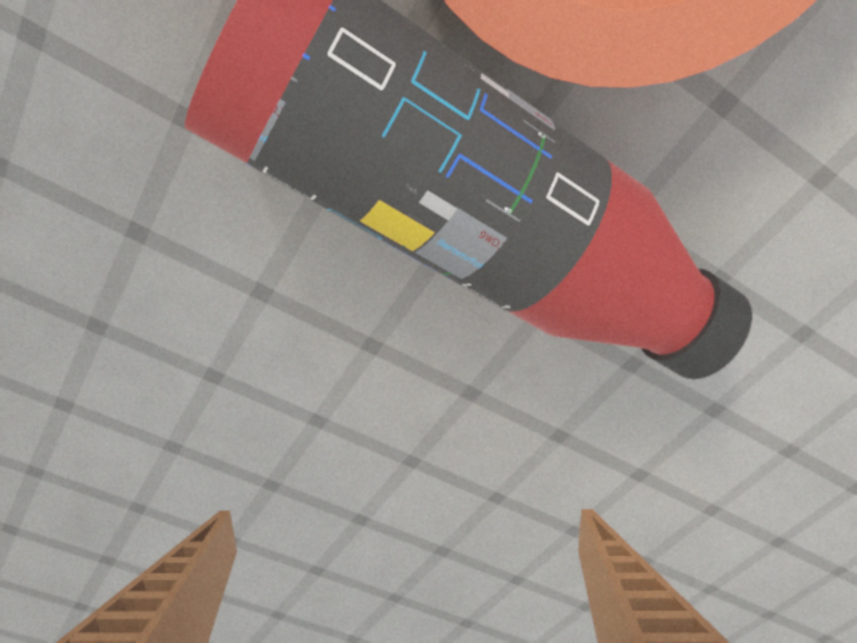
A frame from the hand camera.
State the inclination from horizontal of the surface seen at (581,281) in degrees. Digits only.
3
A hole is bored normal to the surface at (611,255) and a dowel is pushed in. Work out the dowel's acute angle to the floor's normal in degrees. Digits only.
25
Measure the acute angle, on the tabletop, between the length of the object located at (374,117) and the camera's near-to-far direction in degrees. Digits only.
55
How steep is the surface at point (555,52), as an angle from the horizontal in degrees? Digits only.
0
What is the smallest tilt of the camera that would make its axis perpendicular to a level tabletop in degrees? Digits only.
35
